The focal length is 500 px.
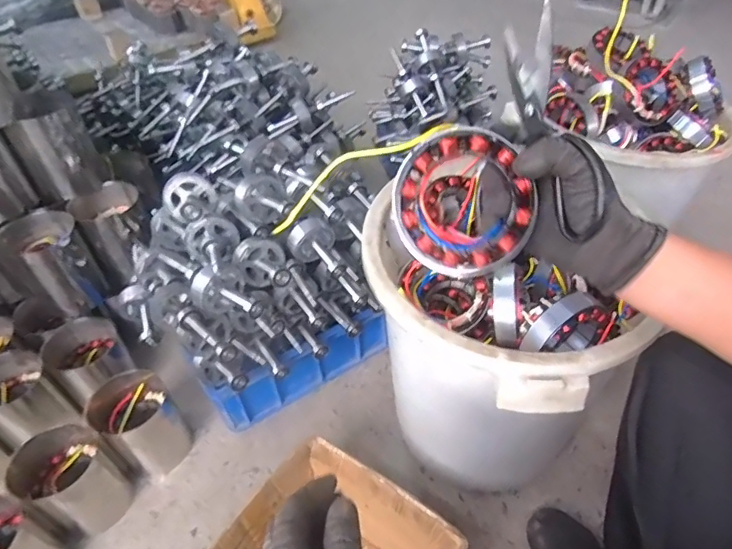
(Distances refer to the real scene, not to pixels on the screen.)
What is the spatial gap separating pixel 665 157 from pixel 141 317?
0.931 m

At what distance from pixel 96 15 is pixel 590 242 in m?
2.498

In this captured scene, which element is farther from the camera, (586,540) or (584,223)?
(586,540)

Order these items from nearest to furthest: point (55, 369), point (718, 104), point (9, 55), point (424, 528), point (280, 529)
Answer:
point (280, 529) → point (424, 528) → point (718, 104) → point (55, 369) → point (9, 55)

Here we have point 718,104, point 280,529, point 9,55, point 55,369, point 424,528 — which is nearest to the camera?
point 280,529

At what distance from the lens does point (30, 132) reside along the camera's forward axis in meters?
0.932

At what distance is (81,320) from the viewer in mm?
969

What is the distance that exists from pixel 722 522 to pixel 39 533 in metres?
0.902

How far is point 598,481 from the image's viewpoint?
87.1 cm

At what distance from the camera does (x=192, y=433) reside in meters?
0.982

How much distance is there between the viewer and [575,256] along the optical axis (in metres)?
0.399

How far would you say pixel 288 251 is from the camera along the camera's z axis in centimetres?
83.6

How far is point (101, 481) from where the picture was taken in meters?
0.835

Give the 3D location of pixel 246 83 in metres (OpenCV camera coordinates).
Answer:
(-0.244, -0.396, 1.072)

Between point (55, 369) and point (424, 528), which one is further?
point (55, 369)

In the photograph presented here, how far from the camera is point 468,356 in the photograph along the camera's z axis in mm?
524

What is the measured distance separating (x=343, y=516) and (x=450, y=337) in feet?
0.730

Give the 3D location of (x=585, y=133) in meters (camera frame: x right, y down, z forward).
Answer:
(0.377, -0.242, 0.813)

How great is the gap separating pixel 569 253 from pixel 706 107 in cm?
69.5

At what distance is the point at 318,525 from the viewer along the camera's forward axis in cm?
38.2

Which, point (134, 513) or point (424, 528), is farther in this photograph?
point (134, 513)

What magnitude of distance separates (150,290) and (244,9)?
5.785ft

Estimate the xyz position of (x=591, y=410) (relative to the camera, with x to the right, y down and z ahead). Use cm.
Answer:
(44.9, 27.0, 93.8)
